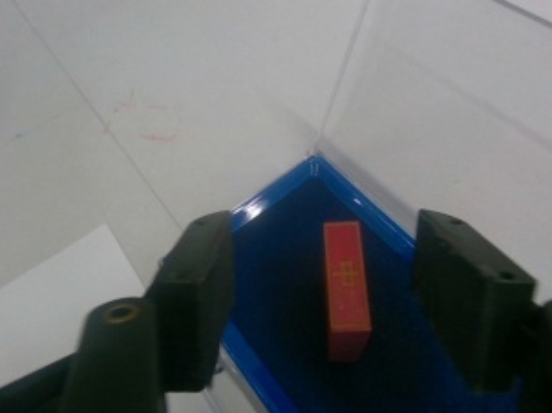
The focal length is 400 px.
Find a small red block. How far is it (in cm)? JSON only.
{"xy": [350, 324], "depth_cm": 10.2}
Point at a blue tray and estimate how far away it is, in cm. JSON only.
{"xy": [397, 395], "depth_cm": 13.0}
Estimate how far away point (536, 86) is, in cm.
21.4
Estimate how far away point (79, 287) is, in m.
0.176
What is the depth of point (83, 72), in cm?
25.1
